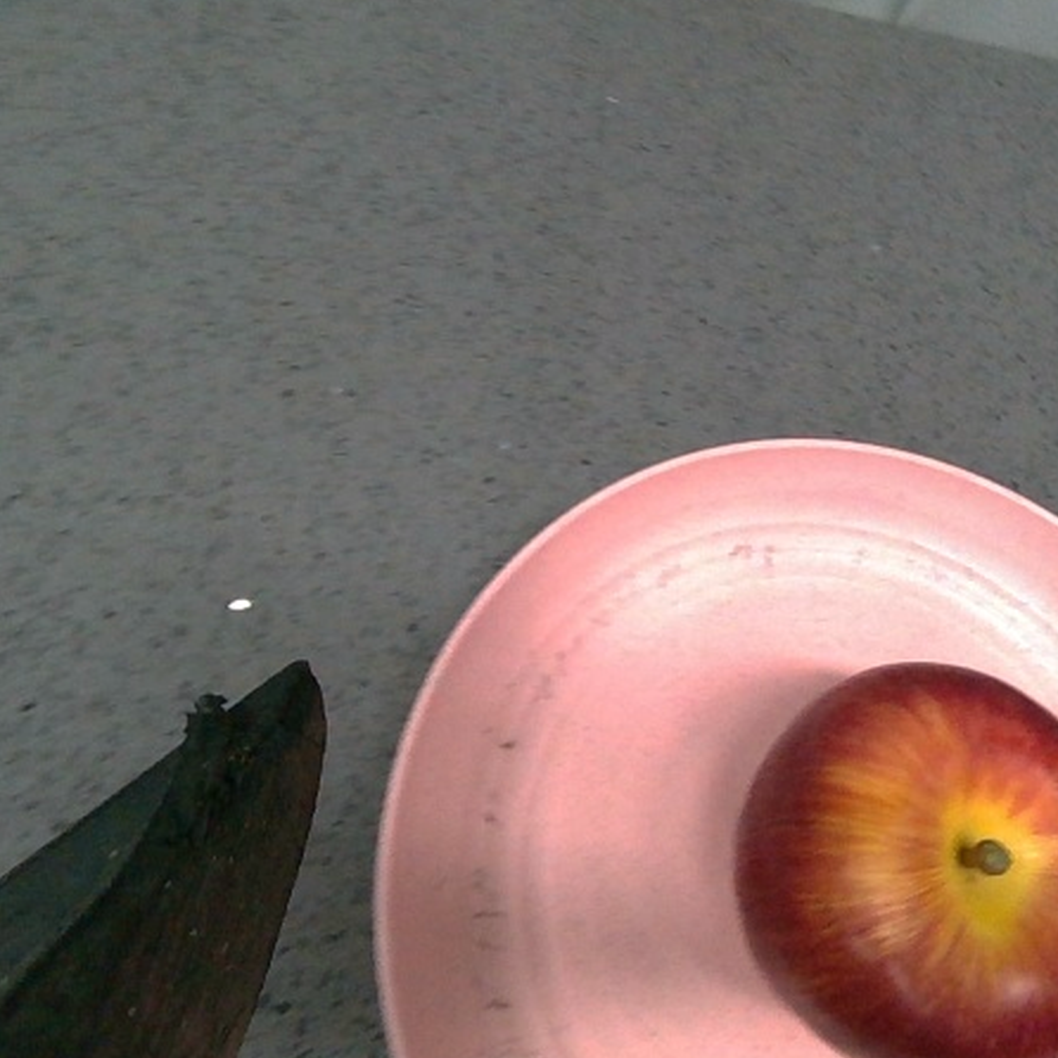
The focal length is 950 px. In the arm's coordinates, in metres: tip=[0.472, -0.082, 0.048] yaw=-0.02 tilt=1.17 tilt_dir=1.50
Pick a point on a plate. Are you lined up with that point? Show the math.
Plate: pixel (606, 703)
Where the gripper would land if it went straight down: (588, 974)
Gap right in the image ~ 0.002 m
Gap up in the image ~ 0.062 m
Image right, in the arm's axes = (cos(yaw), sin(yaw)) = (cos(-0.02), sin(-0.02)) = (1.000, -0.020)
Image up, in the arm's axes = (-sin(yaw), cos(yaw)) = (0.020, 1.000)
Move = gap right * image right + gap up * image up = 0.002 * (1.000, -0.020) + 0.062 * (0.020, 1.000) = (0.003, 0.062) m
Goal = tip + move = (0.472, -0.082) + (0.003, 0.062) = (0.475, -0.020) m
Length of the move = sqrt(0.003**2 + 0.062**2) = 0.062 m
Lined up (within 0.02 m)? 0.062 >= 0.02, so no
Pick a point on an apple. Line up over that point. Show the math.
Apple: pixel (942, 881)
Where the gripper would land if it went straight down: (588, 974)
Gap right in the image ~ 0.057 m
Gap up in the image ~ 0.004 m
Image right, in the arm's axes = (cos(yaw), sin(yaw)) = (cos(-0.02), sin(-0.02)) = (1.000, -0.020)
Image up, in the arm's axes = (-sin(yaw), cos(yaw)) = (0.020, 1.000)
Move = gap right * image right + gap up * image up = 0.057 * (1.000, -0.020) + 0.004 * (0.020, 1.000) = (0.057, 0.003) m
Goal = tip + move = (0.472, -0.082) + (0.057, 0.003) = (0.529, -0.079) m
Length of the move = sqrt(0.057**2 + 0.003**2) = 0.057 m
Lined up already (within 0.02 m)? 0.057 >= 0.02, so no
